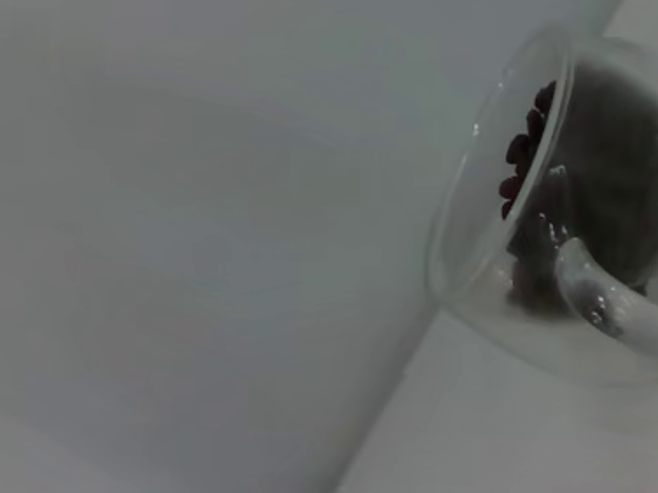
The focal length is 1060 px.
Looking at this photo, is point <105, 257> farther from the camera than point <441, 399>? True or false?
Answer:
True.
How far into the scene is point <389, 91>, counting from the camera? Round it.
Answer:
Approx. 57 cm.
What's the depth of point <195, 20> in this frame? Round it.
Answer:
Approx. 55 cm.
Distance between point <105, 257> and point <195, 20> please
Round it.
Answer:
Approx. 16 cm.
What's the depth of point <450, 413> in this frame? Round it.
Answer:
Approx. 51 cm.
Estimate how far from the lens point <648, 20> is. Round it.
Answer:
Approx. 46 cm.
